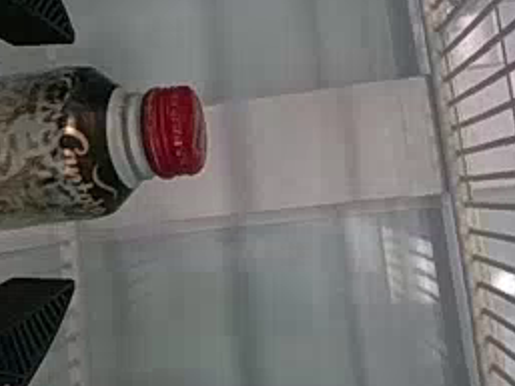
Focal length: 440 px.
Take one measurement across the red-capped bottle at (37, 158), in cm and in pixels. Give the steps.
Real size ≈ 6.0 cm
Edges: (27, 73), (46, 222)
Size in pixels = √((46 − 27)² + (222 − 73)²) = 150 px
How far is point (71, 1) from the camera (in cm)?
35.5
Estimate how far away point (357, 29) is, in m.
0.323
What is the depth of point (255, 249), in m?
0.324
